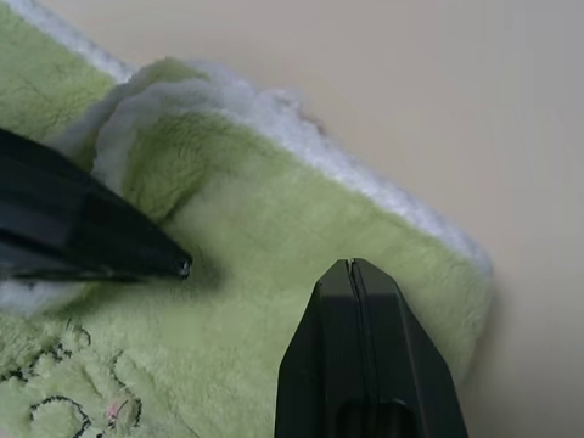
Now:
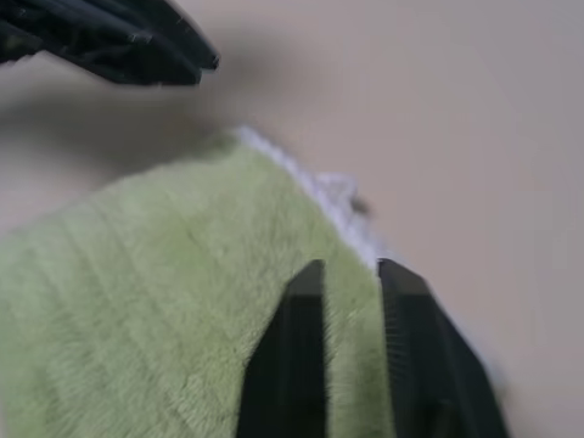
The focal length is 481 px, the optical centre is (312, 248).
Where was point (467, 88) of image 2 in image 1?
out of view
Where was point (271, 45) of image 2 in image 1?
out of view
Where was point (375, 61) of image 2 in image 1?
out of view
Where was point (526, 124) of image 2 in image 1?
out of view
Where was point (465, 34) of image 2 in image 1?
out of view
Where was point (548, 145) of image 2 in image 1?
out of view
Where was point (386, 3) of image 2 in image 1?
out of view
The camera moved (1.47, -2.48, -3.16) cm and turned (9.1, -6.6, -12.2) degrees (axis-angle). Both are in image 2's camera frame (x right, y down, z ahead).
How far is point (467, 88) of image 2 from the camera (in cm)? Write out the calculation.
In image 1: out of view, so can't triangulate
Estimated depth ≈ 22.7 cm
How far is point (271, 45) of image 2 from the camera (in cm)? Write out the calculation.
In image 1: out of view, so can't triangulate
Estimated depth ≈ 26.1 cm
